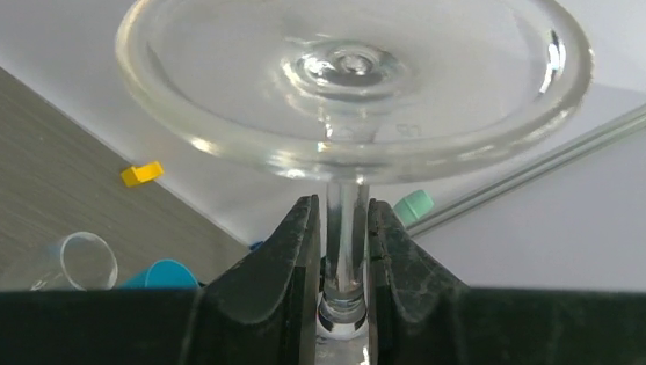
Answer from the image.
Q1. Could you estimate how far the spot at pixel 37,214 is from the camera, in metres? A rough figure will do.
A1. approx. 0.64 m

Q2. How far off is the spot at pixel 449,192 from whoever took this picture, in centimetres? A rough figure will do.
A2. approx. 111 cm

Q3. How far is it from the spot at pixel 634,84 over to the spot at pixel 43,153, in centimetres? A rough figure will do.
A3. approx. 105 cm

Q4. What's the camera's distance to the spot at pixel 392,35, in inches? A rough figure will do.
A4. approx. 4 in

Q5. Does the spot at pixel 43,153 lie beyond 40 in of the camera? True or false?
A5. false

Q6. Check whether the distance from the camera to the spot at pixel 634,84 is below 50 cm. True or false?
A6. false

